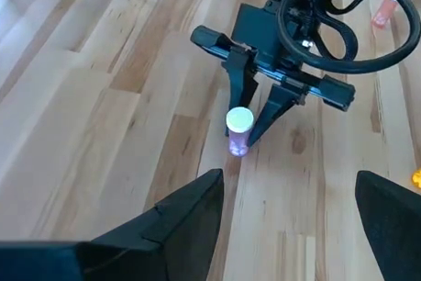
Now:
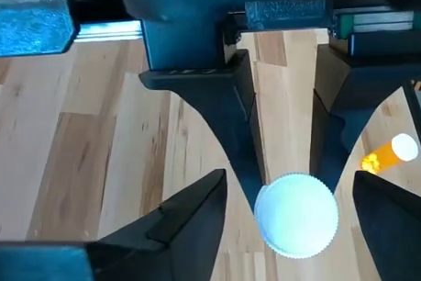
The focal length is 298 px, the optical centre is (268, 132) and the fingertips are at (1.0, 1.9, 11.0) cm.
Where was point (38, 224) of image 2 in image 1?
[155, 189]
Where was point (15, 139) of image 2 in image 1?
[144, 130]
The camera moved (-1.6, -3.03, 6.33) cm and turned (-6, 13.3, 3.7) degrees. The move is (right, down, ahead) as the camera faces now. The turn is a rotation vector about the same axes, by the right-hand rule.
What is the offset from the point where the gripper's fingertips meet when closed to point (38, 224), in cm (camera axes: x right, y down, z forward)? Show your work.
Match in image 1: (155, 189)
Lens distortion: small
Without the rotation = (155, 189) rotated by (6, -13.3, -3.7) degrees = (73, 172)
Shift in y = 172 − 224 = -52 px
Pixels from centre = 172 − 132 = 40 px
Depth = (focal length × move down − pixels from centre × move ahead) / shift = (298 × (-3.03) − 40 × 6.33) / (-52) = (-902.94 − 253.2) / (-52) = -1156.14 / (-52) = 22.2 cm
Right of the camera ≈ -17.3 cm
Down from the camera ≈ 6.9 cm
Offset = (right, down, depth) − fingertips = (-17.3, 6.9, 22.2) − (1.0, 1.9, 11.0) = (-18.3, 5.0, 11.2) cm
Between the fingers? no
